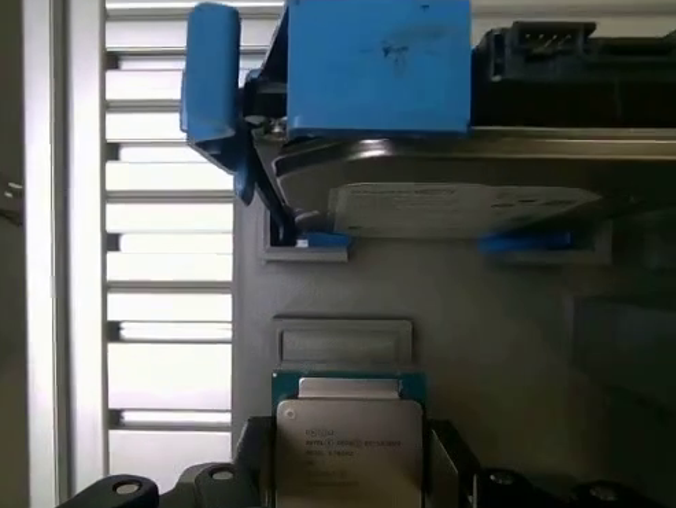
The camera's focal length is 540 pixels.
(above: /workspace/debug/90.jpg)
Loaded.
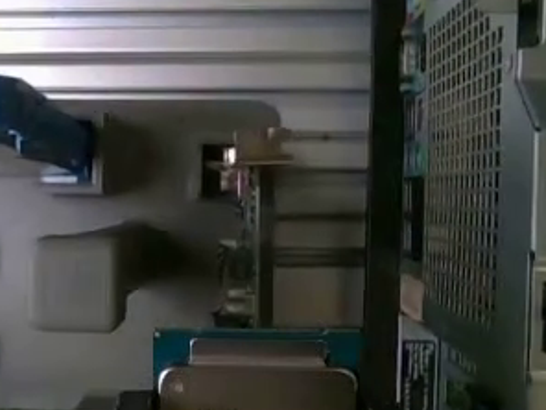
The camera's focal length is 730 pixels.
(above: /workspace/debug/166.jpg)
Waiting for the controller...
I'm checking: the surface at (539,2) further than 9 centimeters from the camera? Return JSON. {"result": true}
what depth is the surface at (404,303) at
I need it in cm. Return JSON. {"result_cm": 34.2}
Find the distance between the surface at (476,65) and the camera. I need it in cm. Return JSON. {"result_cm": 24.6}
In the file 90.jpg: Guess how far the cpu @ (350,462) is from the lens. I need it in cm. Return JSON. {"result_cm": 13.8}
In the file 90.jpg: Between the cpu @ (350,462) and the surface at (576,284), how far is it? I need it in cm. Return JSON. {"result_cm": 14.2}
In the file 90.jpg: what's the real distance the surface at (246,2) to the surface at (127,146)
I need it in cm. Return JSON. {"result_cm": 8.2}
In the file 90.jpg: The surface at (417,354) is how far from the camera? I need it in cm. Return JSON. {"result_cm": 23.0}
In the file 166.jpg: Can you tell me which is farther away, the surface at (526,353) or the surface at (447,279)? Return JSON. {"result": "surface at (447,279)"}
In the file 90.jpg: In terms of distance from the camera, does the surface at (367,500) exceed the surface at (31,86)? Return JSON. {"result": false}
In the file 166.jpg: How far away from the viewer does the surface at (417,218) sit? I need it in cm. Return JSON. {"result_cm": 32.3}
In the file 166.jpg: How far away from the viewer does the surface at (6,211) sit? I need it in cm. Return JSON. {"result_cm": 35.1}
